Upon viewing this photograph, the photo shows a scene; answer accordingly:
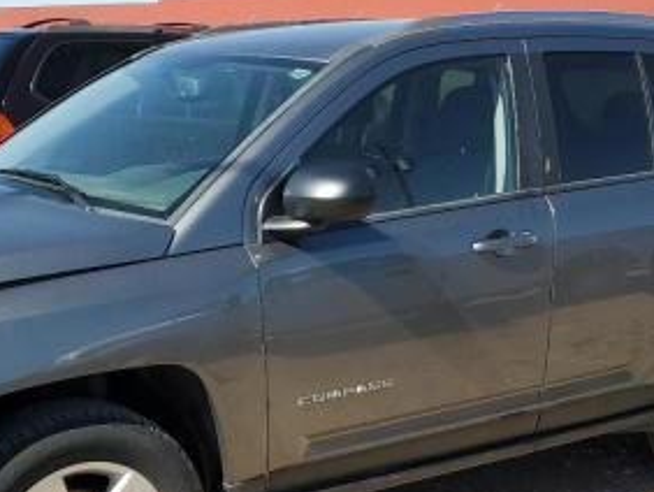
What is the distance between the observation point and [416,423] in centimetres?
409

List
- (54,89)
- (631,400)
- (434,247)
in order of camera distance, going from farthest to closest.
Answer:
(54,89), (631,400), (434,247)

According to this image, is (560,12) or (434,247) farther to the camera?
(560,12)

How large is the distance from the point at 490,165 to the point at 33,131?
1.69 metres

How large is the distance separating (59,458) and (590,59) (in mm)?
2515

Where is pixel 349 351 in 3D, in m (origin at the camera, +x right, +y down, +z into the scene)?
(0.07, 0.32, 3.83)

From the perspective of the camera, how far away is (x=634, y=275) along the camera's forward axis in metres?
4.58

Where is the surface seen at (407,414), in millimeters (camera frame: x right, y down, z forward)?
(255, 538, 4048)

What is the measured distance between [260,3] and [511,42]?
146 feet

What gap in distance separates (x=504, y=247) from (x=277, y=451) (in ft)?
3.46

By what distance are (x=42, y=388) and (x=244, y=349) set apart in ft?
1.90

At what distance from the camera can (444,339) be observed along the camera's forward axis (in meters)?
4.07

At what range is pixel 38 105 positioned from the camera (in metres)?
9.04

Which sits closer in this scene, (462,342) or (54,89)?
(462,342)

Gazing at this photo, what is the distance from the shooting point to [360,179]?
364cm

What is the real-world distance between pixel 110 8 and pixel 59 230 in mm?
53644

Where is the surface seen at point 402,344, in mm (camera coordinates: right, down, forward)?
(234, 308, 3962)

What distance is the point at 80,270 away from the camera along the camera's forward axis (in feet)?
11.2

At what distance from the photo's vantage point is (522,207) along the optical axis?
433 centimetres

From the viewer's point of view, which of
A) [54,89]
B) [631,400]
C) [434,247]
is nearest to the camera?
[434,247]

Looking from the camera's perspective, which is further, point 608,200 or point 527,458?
point 527,458

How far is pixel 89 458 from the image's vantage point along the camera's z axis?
3.36m

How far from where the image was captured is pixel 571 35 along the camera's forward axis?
4701 millimetres
